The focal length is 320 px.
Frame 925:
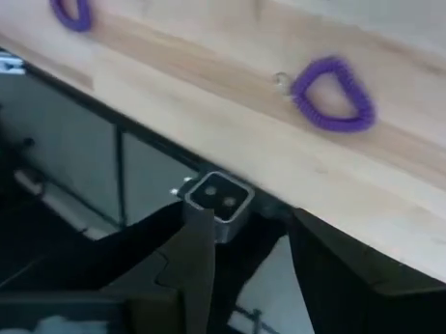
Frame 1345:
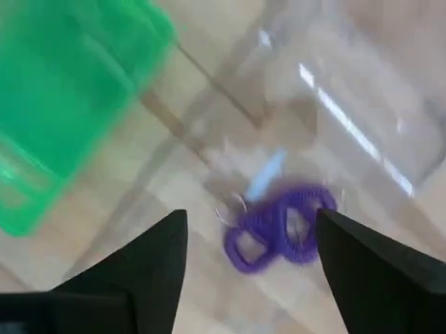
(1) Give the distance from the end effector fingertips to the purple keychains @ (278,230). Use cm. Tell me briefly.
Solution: The purple keychains @ (278,230) is located 13.1 cm from the end effector's fingertips.
